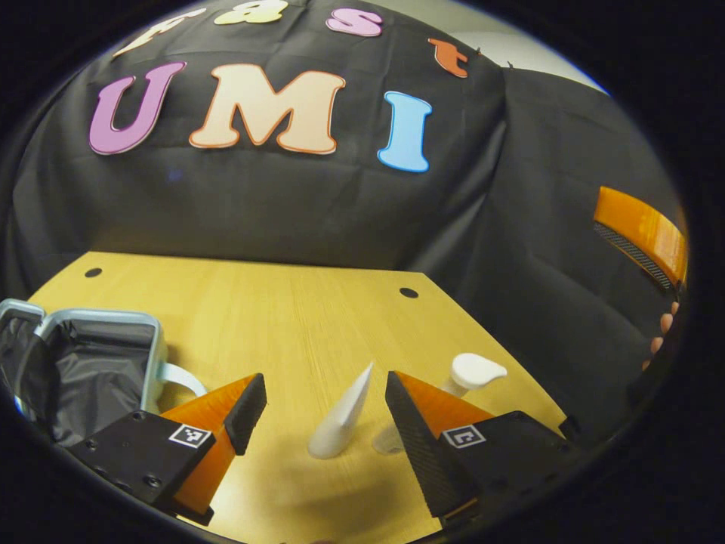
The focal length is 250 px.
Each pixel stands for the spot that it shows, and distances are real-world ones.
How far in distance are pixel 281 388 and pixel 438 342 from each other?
0.314m

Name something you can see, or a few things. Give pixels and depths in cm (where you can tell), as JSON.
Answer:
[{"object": "white pump bottle", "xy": [475, 372], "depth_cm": 14.6}, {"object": "white cone-shaped tube", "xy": [342, 415]}, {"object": "wooden table", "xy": [298, 317], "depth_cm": 42.6}, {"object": "small light-blue suitcase", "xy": [150, 355], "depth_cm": 17.2}]

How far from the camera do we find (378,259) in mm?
713

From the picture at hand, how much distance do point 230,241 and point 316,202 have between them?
0.241m

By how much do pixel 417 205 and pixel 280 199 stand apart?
1.233ft

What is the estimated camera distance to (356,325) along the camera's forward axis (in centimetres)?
44.7

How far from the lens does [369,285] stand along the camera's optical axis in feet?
2.020

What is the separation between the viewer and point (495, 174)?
65.9cm

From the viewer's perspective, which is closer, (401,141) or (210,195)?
(210,195)

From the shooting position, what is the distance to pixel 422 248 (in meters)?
0.751

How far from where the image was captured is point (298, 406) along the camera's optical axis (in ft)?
0.823

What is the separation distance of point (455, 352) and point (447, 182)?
541mm

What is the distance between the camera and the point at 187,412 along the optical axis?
6.8cm

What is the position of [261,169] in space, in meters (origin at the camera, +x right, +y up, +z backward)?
(-0.219, 0.267, -0.468)

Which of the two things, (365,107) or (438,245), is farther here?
(438,245)

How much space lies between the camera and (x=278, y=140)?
1.458 feet

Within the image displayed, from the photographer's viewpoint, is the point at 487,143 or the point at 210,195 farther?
the point at 487,143

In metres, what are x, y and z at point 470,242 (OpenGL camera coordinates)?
(0.364, 0.113, -0.751)
